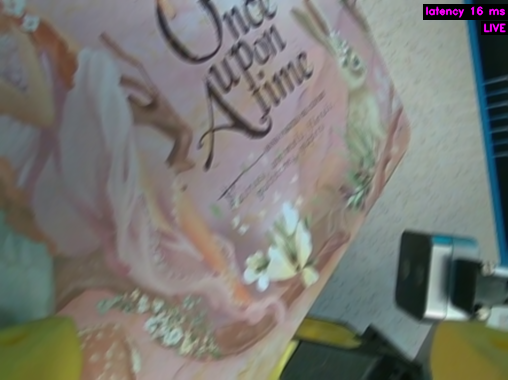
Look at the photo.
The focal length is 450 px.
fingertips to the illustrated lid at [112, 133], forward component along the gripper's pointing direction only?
4.2 centimetres
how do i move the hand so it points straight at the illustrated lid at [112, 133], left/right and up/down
left: 3.8 centimetres / up: 3.0 centimetres
